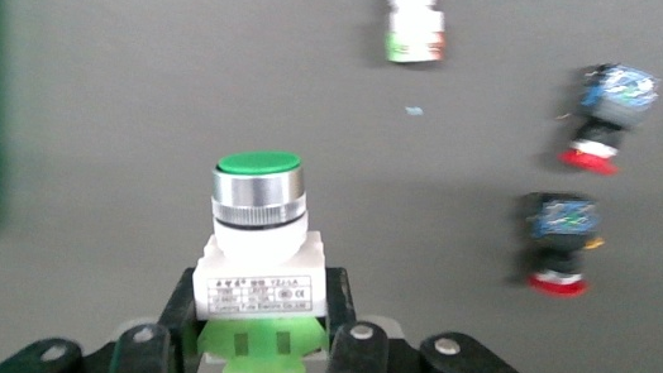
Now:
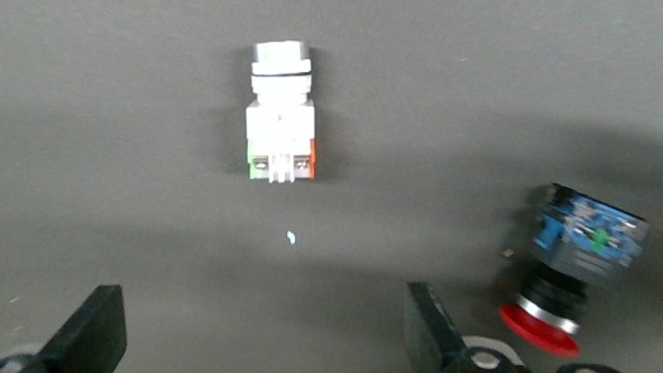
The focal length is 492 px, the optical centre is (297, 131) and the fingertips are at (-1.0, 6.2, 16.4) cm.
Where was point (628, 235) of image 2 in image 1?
[648, 88]
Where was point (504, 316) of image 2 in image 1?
[561, 158]
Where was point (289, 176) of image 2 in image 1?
[420, 57]
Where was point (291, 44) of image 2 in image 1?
out of view
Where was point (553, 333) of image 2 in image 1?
[595, 160]
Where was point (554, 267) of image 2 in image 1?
[596, 115]
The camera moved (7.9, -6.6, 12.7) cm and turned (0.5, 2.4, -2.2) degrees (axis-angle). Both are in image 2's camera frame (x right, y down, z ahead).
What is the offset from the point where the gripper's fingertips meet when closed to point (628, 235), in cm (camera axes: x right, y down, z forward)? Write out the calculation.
In image 1: (648, 88)
Lens distortion: small
With the camera's turn undone = (648, 88) rotated by (-0.5, -2.4, 2.2) degrees = (619, 106)
Shift in y = 106 − 235 = -129 px
Pixels from centre = 106 − 131 = -25 px
Depth = (focal length × move down − pixels from centre × move ahead) ÷ shift = (492 × (-6.6) − (-25) × 12.7) ÷ (-129) = (-3247.2 − (-317.5)) ÷ (-129) = -2929.7 ÷ (-129) = 22.7 cm
Right of the camera ≈ 15.5 cm
Down from the camera ≈ 4.9 cm
Offset = (right, down, depth) − fingertips = (15.5, 4.9, 22.7) − (-1.0, 6.2, 16.4) = (16.5, -1.3, 6.3) cm
Between the fingers? no
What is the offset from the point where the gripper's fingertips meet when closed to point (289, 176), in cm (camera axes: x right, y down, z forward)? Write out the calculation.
In image 1: (420, 57)
Lens distortion: small
With the camera's turn undone = (420, 57) rotated by (-0.5, -2.4, 2.2) degrees = (401, 66)
Shift in x = 401 − 289 = 112 px
Pixels from centre = 401 − 297 = 104 px
Depth = (focal length × move right − pixels from centre × move ahead) ÷ shift = (492 × 7.9 − 104 × 12.7) ÷ 112 = (3886.8 − 1320.8) ÷ 112 = 2566 ÷ 112 = 22.9 cm
Right of the camera = (x − centre x) × depth ÷ focal length = (289 − 297) × 22.9 ÷ 492 = -0.4 cm
Down from the camera = (y − centre y) × depth ÷ focal length = (176 − 131) × 22.9 ÷ 492 = 2.1 cm
Offset = (right, down, depth) − fingertips = (-0.4, 2.1, 22.9) − (-1.0, 6.2, 16.4) = (0.6, -4.1, 6.5) cm
Between the fingers? no
